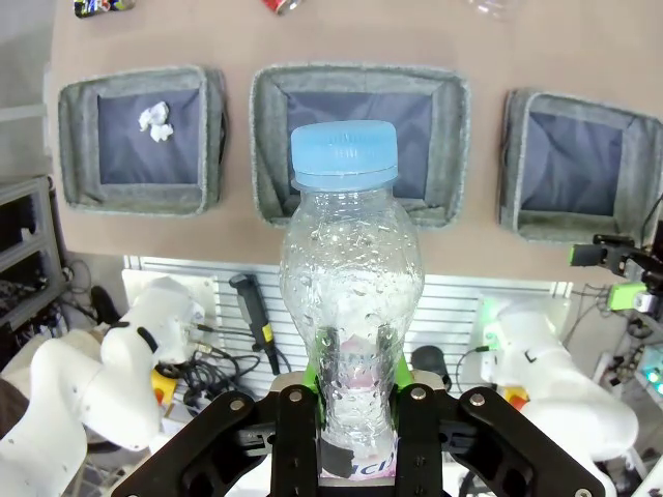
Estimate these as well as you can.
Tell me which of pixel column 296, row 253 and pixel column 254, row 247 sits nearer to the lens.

Pixel column 296, row 253.

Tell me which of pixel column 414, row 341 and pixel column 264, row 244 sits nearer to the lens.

Pixel column 264, row 244.

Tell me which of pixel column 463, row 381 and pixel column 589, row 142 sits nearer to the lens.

Pixel column 589, row 142.

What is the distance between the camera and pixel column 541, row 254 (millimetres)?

Somewhere near 588 millimetres.

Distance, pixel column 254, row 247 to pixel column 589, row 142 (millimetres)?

Roughly 596 millimetres in a straight line.

